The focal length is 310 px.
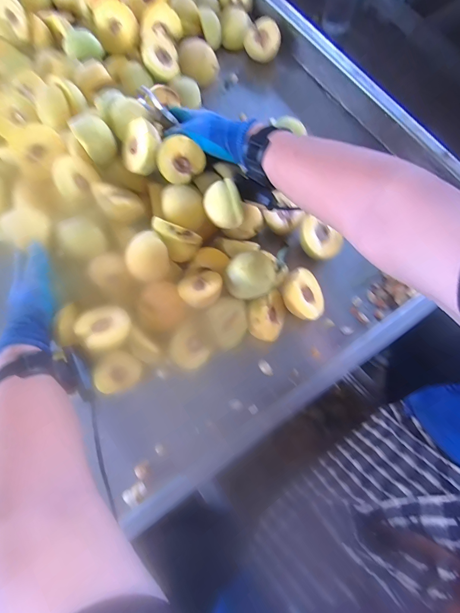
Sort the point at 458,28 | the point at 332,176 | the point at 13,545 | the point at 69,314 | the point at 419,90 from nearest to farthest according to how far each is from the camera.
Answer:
1. the point at 13,545
2. the point at 332,176
3. the point at 69,314
4. the point at 458,28
5. the point at 419,90

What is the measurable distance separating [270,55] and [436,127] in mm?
989

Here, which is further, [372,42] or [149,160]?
[372,42]

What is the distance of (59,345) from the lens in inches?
15.88

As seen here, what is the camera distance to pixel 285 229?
1.560 ft

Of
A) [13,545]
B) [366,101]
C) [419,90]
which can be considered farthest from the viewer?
[419,90]

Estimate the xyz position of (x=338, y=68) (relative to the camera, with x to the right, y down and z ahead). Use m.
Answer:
(0.191, -0.422, 0.555)

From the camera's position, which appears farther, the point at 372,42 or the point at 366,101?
the point at 372,42

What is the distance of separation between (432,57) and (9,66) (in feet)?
4.440

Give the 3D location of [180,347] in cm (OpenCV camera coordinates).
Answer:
(-6.8, 5.6, 43.1)

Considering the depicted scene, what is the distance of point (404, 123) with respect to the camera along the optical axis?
51.4 cm

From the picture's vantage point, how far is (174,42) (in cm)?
57.8

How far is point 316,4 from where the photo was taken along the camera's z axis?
1379 millimetres

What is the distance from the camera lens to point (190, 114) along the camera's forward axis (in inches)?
17.97

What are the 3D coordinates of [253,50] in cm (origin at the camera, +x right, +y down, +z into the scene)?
(4.6, -50.0, 61.3)

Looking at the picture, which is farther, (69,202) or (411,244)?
(69,202)

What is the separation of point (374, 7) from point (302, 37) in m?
1.029

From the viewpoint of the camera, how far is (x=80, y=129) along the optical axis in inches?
16.90

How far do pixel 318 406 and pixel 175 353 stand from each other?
33.2 centimetres

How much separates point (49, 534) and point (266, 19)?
82.9cm

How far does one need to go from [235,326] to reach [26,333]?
0.846ft

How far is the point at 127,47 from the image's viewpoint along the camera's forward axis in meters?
0.588

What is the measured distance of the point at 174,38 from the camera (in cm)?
57.4
